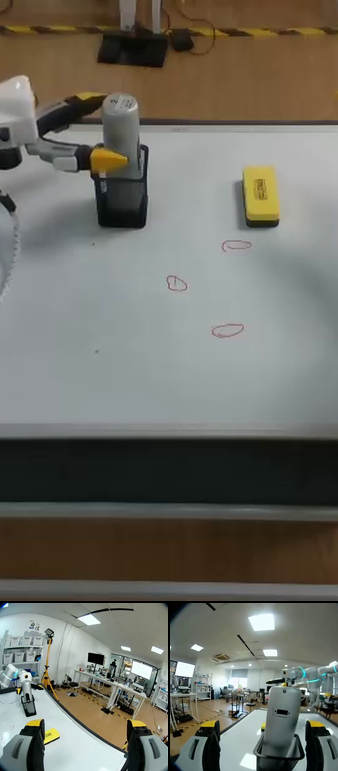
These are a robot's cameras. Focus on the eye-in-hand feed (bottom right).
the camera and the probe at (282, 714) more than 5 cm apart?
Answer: Yep
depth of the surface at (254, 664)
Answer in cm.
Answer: 453.2 cm
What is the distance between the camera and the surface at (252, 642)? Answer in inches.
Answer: 94.8 in
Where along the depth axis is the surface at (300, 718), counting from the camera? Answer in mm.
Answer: 434 mm
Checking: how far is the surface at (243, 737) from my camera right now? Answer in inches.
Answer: 9.4 in
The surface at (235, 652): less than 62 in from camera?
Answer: Nope
